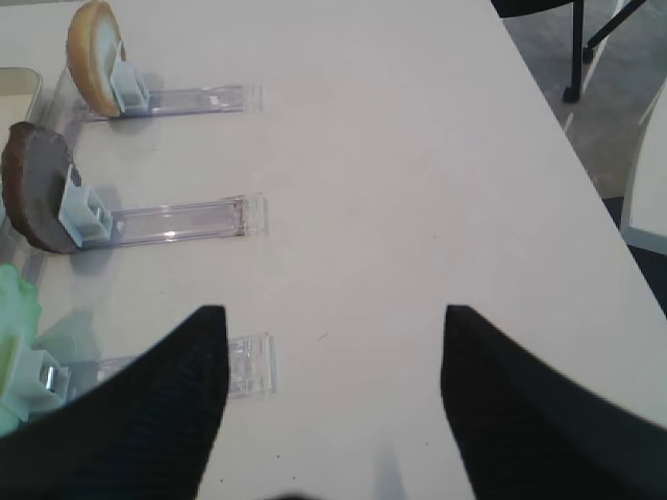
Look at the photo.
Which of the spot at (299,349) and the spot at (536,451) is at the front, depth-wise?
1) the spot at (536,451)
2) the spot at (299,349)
1) the spot at (536,451)

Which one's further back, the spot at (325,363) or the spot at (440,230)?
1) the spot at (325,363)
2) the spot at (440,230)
2) the spot at (440,230)

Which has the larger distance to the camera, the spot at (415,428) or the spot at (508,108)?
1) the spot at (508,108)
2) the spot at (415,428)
1) the spot at (508,108)

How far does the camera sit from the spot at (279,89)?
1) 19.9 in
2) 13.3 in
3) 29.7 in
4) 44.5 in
1) 19.9 in

